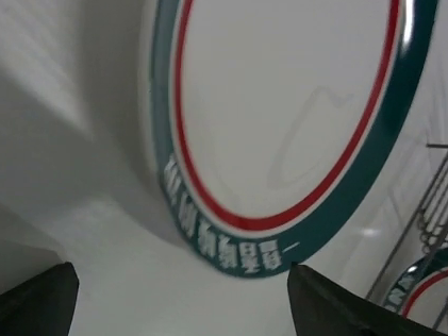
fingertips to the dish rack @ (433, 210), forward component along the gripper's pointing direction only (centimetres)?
roughly 20.1 centimetres
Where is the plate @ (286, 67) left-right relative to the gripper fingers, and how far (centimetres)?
right 4.8 centimetres
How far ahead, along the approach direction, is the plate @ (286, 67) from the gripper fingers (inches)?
roughly 3.6 inches
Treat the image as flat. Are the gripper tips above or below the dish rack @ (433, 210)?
below
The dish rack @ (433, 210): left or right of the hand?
right
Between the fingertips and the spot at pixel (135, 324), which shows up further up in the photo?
the fingertips
